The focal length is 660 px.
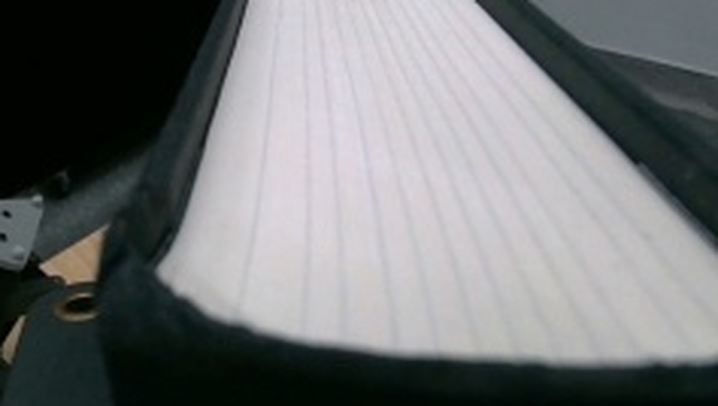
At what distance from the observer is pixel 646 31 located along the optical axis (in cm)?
153.5

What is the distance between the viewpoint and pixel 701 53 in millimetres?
1487

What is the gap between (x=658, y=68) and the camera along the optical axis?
5.111 ft

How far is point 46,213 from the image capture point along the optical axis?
1.560m

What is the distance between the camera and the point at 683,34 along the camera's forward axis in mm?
1487

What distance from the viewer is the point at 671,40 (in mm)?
1509

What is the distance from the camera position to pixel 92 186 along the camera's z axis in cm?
161.4

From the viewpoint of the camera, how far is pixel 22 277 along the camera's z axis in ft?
1.198
